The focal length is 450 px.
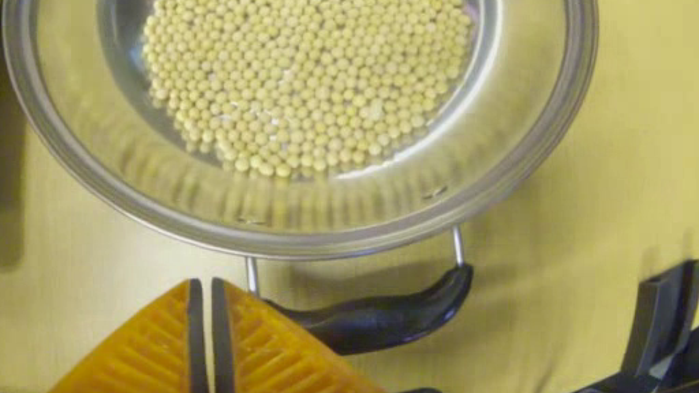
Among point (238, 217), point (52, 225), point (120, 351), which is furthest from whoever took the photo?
point (52, 225)

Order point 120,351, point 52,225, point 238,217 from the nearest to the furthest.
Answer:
point 120,351, point 238,217, point 52,225

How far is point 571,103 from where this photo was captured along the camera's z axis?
0.557ft

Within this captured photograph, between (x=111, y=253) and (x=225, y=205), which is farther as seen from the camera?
(x=111, y=253)

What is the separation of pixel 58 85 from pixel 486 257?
23.4 cm

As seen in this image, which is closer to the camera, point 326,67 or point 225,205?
point 225,205

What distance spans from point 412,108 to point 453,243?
8.3cm

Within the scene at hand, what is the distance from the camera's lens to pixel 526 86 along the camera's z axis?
0.197 m

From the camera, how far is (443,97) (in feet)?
0.760

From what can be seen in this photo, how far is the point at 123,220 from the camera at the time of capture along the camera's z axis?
0.215 metres

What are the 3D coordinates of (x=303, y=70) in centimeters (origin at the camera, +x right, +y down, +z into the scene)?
(-2.3, -7.6, 22.5)

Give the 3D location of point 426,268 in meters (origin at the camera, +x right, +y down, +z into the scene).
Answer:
(0.043, 0.043, 0.231)

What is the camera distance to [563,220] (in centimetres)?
23.5

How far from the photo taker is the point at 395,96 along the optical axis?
22.8 centimetres

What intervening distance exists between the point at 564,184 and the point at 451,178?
0.095m

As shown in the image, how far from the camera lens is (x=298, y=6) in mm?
231

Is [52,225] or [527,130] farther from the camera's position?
[52,225]

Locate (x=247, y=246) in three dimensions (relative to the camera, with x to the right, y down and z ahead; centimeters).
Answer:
(-3.7, 2.2, 16.1)

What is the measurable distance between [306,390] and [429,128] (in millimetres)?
168

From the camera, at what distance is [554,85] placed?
0.586ft

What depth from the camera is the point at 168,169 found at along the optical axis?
0.619 feet

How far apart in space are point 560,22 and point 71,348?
326 mm
